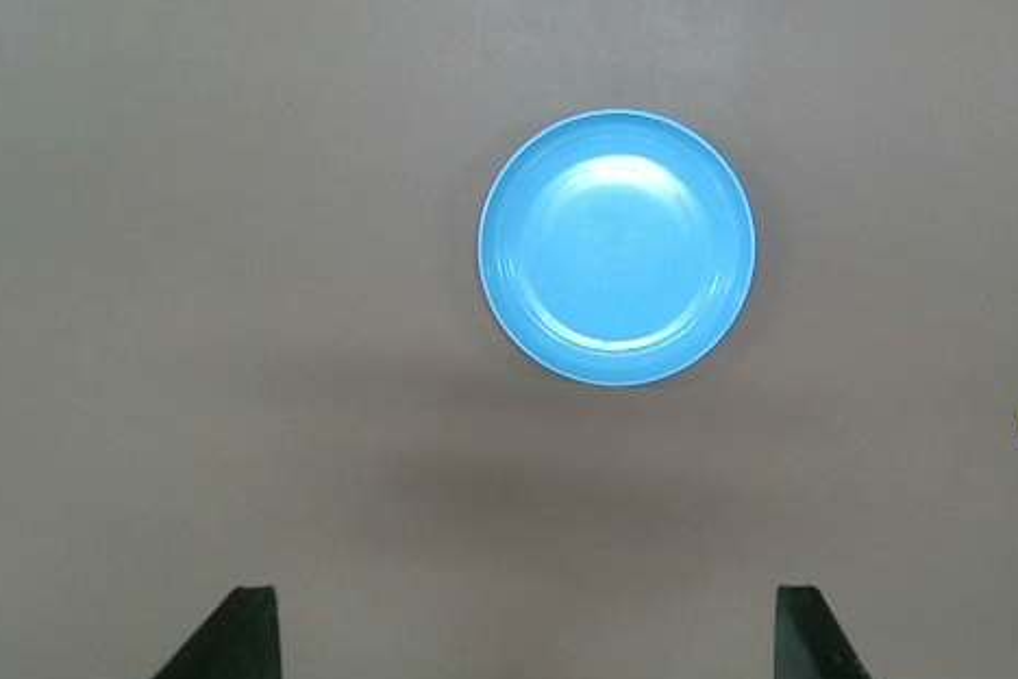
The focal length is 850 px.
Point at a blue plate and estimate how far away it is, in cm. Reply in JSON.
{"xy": [616, 227], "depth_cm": 61.4}
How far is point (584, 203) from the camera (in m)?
0.611
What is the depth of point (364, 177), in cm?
61.9
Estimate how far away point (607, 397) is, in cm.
63.9
